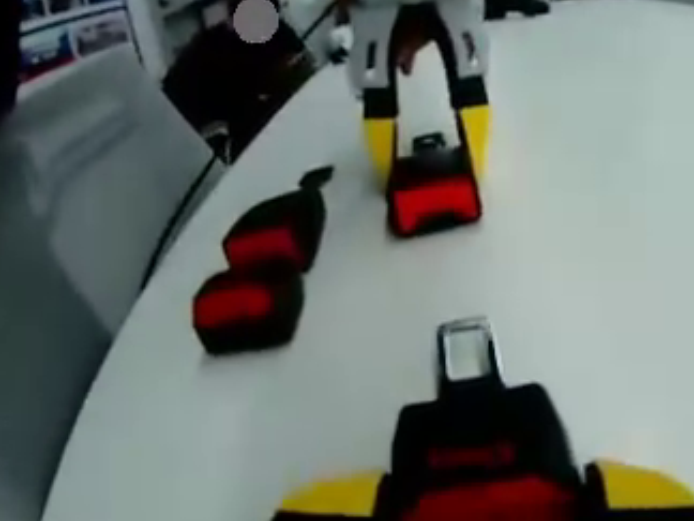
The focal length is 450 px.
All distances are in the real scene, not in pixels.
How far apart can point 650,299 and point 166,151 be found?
0.445 meters

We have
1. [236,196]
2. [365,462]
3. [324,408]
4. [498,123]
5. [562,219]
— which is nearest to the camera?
[365,462]

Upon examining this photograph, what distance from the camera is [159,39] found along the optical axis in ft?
6.892

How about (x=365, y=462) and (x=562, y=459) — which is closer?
(x=562, y=459)

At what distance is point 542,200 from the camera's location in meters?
0.238

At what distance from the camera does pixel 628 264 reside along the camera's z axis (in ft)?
0.566

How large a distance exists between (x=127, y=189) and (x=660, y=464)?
425mm

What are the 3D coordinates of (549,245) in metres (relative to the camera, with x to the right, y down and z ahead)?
(0.097, -0.008, 0.203)

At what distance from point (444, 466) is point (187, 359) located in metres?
0.161

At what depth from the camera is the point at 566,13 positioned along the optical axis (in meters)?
0.985

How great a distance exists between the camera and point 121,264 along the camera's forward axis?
0.345 m

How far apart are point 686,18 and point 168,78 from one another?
192.2 centimetres

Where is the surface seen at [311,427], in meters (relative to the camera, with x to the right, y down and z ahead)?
(-0.016, 0.062, 0.161)

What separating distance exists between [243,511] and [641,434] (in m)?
0.137

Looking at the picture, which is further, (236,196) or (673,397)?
(236,196)

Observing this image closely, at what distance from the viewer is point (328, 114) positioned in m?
0.555

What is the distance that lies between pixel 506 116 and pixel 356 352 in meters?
0.283

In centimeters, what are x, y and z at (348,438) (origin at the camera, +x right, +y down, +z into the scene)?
(-0.2, 6.3, 15.2)

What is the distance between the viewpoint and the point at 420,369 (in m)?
0.167

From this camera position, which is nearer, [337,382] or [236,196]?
[337,382]

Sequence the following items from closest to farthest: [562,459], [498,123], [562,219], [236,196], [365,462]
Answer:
[562,459], [365,462], [562,219], [498,123], [236,196]

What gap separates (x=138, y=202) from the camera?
385 mm

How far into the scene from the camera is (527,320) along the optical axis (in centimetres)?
16.9
